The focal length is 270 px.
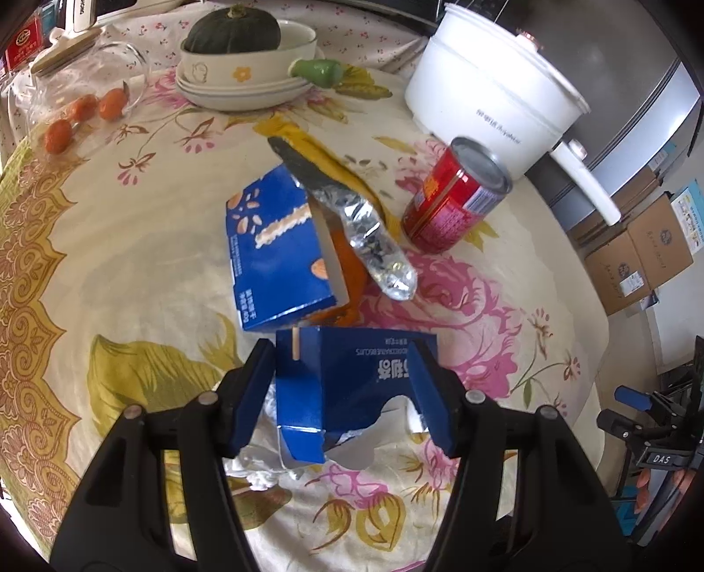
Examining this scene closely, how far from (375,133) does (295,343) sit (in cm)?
24.7

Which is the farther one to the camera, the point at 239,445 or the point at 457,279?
the point at 457,279

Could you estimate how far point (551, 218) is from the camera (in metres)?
0.322

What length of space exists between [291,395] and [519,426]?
8.8 centimetres

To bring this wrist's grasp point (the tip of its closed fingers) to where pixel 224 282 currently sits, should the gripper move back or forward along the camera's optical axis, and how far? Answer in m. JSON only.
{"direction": "forward", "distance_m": 0.027}

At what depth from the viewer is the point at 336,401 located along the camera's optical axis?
104 millimetres

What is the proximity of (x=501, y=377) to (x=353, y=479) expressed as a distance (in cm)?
13.6

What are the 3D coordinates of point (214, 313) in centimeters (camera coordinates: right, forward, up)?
(-7.5, 14.8, -2.2)

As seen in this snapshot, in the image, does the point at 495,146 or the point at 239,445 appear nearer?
the point at 239,445

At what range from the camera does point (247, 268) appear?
5.54 inches

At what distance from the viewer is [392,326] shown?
0.565 feet

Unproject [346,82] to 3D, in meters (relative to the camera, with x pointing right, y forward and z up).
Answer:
(0.009, 0.308, 0.273)

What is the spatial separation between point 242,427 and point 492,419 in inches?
2.86

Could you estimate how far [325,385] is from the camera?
0.103 m

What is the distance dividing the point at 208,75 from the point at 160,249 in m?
0.165

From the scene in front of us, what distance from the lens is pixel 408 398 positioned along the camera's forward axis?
130 mm

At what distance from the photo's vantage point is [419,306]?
0.184m

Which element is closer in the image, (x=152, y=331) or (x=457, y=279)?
(x=152, y=331)

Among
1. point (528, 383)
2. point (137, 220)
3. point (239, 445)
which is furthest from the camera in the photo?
point (528, 383)

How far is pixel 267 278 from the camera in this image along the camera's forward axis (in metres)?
0.133

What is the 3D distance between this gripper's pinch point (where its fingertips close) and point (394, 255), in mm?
53

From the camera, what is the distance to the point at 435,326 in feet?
0.592

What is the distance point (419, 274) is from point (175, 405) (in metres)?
0.185

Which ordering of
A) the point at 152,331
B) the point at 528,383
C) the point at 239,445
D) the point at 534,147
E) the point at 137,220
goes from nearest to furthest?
the point at 239,445 < the point at 152,331 < the point at 137,220 < the point at 528,383 < the point at 534,147

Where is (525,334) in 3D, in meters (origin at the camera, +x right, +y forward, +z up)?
(0.171, 0.202, -0.053)

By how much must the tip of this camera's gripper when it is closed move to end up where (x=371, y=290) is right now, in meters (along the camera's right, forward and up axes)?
(0.021, 0.049, 0.026)

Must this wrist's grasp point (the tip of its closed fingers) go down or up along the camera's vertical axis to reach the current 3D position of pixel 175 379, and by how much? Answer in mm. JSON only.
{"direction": "down", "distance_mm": 23}
